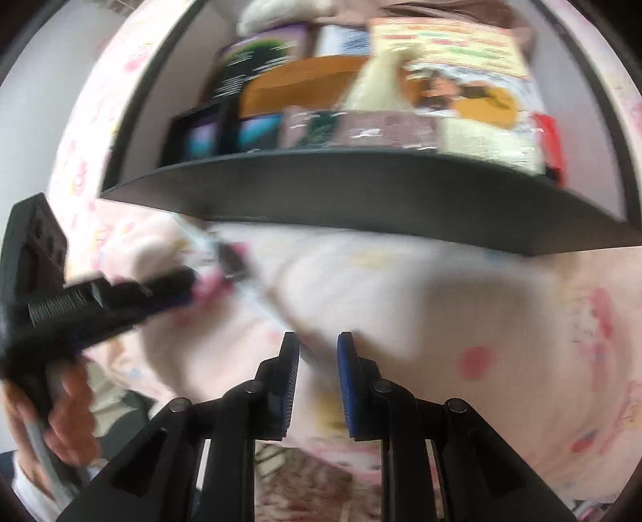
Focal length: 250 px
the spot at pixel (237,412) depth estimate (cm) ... 6.9
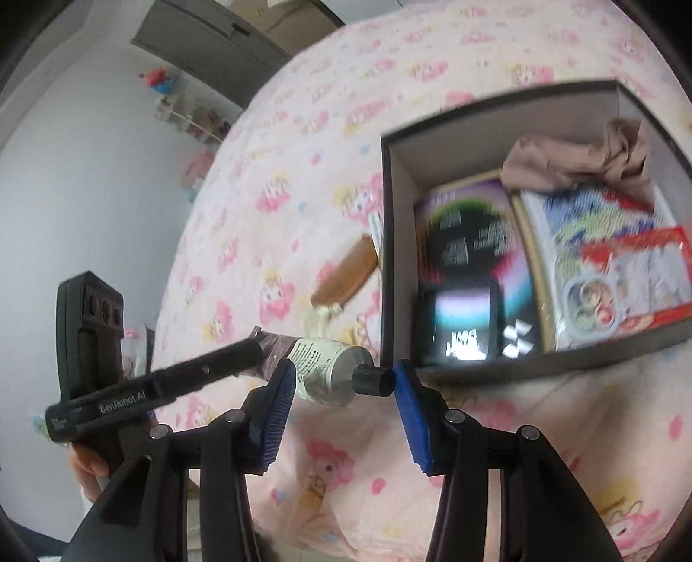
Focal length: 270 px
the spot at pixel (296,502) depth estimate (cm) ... 21.1
